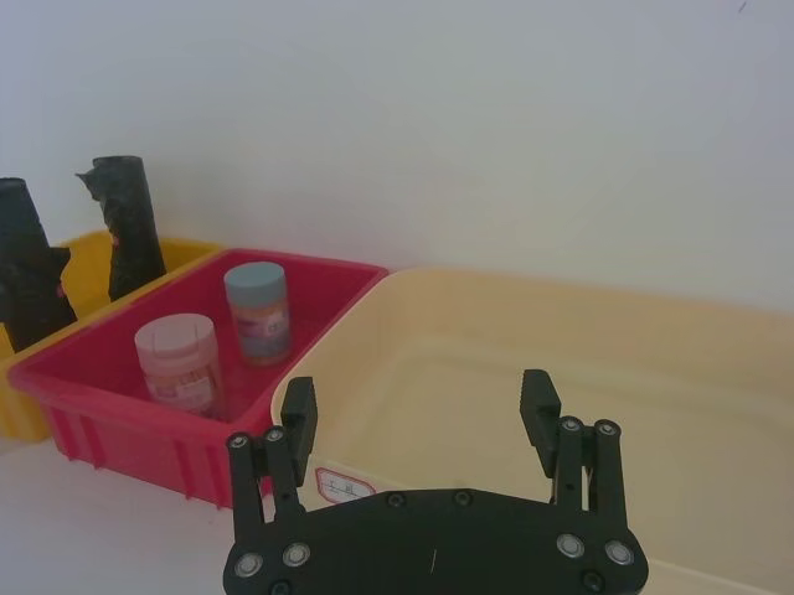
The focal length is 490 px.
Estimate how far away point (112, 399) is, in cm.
28.3
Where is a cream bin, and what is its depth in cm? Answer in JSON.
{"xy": [560, 288], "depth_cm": 40.0}
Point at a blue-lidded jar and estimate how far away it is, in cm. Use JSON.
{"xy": [256, 311], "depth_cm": 39.8}
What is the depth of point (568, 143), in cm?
36.8
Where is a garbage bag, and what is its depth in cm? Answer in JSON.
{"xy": [123, 228], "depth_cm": 45.0}
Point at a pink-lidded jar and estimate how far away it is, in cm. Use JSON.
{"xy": [181, 361], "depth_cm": 31.1}
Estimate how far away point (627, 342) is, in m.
0.396
